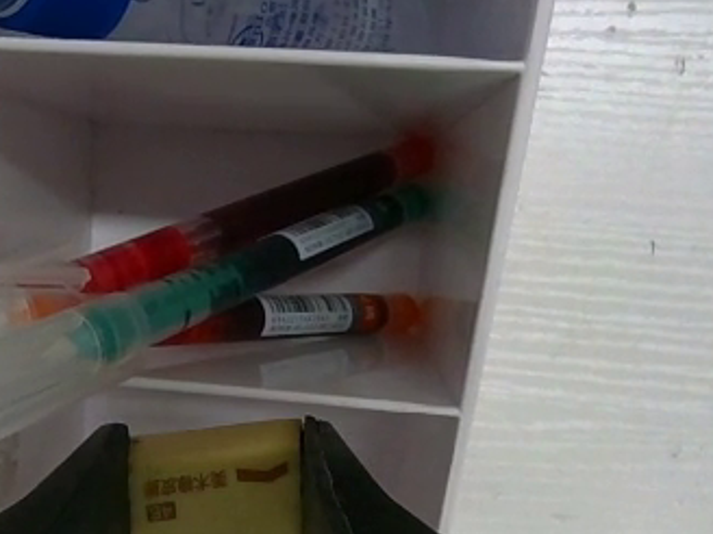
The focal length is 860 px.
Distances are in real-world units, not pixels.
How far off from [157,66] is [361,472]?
0.063m

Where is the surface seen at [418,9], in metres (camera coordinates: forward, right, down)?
(0.203, 0.013, -0.058)

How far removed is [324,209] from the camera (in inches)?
7.48

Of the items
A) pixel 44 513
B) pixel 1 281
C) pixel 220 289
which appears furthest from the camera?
pixel 220 289

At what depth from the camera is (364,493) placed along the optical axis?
0.346 ft

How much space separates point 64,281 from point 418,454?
0.285 feet

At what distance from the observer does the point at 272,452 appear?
0.444 feet

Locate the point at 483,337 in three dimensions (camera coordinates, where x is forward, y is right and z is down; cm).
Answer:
(13.0, 1.8, 1.1)

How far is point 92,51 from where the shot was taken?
0.111m

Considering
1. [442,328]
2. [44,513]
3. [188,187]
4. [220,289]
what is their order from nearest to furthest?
[44,513] → [220,289] → [442,328] → [188,187]

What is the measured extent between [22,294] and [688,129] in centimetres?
16.7

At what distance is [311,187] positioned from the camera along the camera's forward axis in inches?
7.46

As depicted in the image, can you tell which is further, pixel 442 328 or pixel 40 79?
pixel 442 328

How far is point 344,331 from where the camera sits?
0.196 m

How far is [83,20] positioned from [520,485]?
164 millimetres

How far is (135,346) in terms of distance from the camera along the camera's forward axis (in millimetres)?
133

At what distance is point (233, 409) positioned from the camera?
228mm

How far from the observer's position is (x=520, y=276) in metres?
0.227

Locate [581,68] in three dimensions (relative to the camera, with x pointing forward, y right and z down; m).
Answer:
(0.223, 0.055, -0.048)

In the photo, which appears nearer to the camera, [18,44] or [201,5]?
[18,44]

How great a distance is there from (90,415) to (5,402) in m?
0.118

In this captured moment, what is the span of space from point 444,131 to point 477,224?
6.2cm

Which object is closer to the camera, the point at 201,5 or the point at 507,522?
the point at 201,5
